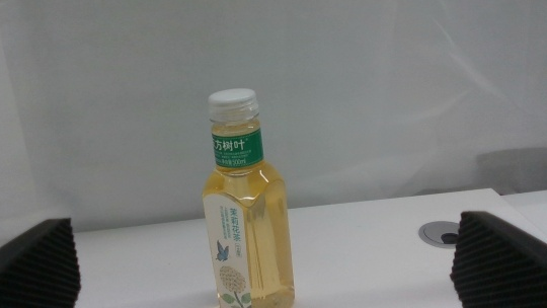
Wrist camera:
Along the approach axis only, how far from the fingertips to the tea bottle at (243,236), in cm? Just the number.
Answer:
21
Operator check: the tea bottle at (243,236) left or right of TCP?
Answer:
left
